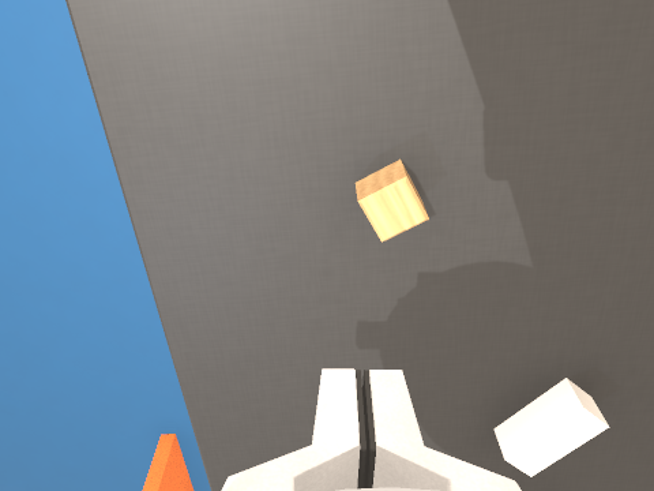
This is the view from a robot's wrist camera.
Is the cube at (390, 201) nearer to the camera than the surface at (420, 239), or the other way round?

Looking at the surface at (420, 239) and the cube at (390, 201), what sits nearer the lens is the cube at (390, 201).

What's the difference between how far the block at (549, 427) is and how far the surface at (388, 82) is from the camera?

Subtracting the depth of the surface at (388, 82) from that of the block at (549, 427) gives 0.077 m.

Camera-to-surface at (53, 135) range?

The estimated depth of the surface at (53, 135) from the camera is 0.964 m.

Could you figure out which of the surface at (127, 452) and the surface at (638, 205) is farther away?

Comparing the surface at (638, 205) and the surface at (127, 452), the more distant object is the surface at (127, 452).

